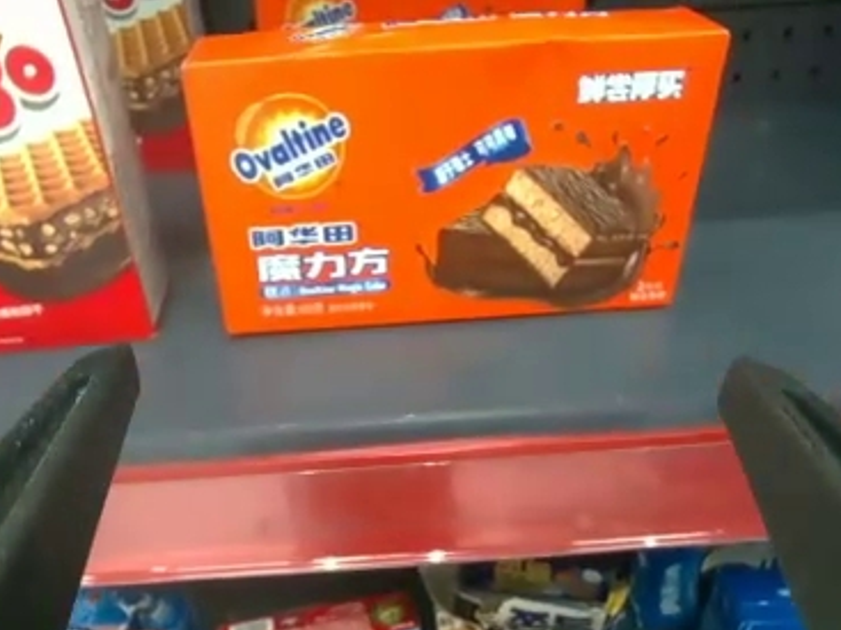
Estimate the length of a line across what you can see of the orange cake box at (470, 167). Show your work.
Real span ≈ 17.2 cm
Opposite edges: (202, 185), (703, 152)
Span in pixels = √((703 - 202)² + (185 - 152)²) = 502 px
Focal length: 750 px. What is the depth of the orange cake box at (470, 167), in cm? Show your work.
Depth = focal length · real span / span in pixels = 750 · 17.2 / 502 = 25.7 cm
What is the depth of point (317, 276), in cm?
27.9
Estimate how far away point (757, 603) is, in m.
0.52
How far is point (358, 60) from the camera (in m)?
0.23
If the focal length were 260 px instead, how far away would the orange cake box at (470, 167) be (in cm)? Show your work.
Depth = focal length · real span / span in pixels = 260 · 17.2 / 502 = 8.9 cm
